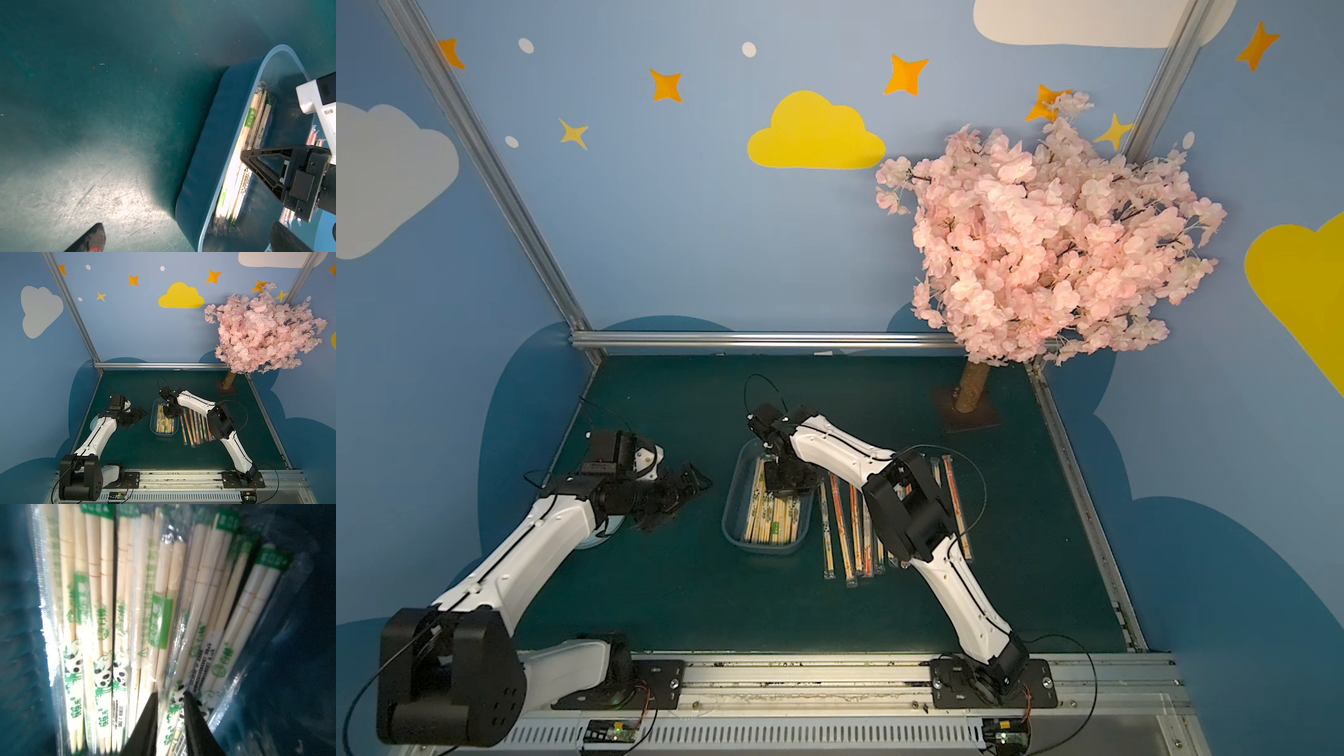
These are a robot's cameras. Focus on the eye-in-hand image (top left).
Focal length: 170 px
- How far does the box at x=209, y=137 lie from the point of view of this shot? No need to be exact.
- 180 mm
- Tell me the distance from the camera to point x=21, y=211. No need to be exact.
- 140 mm
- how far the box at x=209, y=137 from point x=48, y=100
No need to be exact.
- 145 mm
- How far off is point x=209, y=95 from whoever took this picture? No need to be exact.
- 203 mm
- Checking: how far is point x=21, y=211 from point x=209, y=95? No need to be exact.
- 198 mm
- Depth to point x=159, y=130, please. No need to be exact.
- 181 mm
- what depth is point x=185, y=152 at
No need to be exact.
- 203 mm
